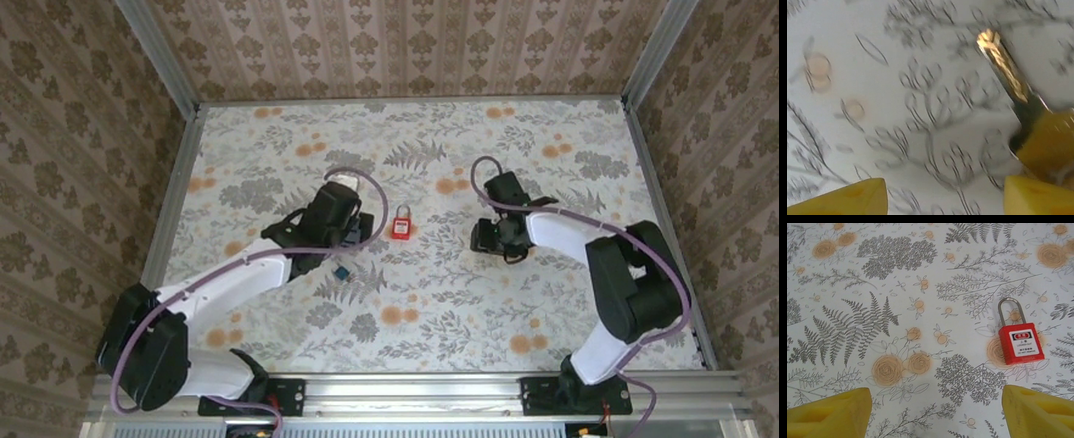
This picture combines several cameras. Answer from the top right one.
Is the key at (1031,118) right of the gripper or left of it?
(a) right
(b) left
(a)
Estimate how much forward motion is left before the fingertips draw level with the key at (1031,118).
6 mm.
